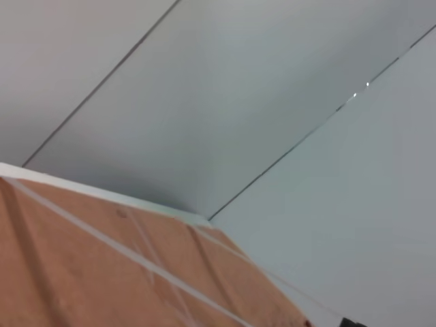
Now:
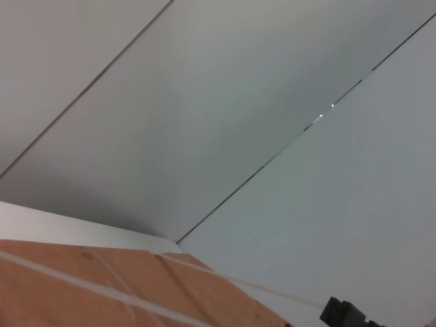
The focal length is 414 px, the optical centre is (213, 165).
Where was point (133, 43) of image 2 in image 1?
[169, 17]
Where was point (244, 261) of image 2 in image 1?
[274, 239]
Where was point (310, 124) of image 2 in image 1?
[344, 104]
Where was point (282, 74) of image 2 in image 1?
[319, 50]
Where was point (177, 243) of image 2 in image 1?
[208, 220]
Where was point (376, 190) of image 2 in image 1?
[413, 170]
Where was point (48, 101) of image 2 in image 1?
[85, 74]
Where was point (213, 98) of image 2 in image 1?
[247, 74]
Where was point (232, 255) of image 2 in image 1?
[262, 233]
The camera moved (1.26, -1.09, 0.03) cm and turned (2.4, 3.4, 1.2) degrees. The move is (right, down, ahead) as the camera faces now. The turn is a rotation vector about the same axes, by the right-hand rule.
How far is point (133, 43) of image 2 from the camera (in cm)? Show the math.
Match in image 1: (169, 17)
Lens distortion: small
Corrected for the turn = (169, 17) rotated by (-2.4, -3.4, -1.2) degrees = (142, 36)
Shift in x = 142 - 133 = 9 px, too small to triangulate
Depth: about 58.8 cm
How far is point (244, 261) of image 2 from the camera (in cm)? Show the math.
Match in image 1: (274, 239)
Lens distortion: small
Corrected for the turn = (274, 239) rotated by (-2.4, -3.4, -1.2) degrees = (251, 255)
Shift in x = 251 - 244 = 7 px, too small to triangulate
Depth: about 79.1 cm
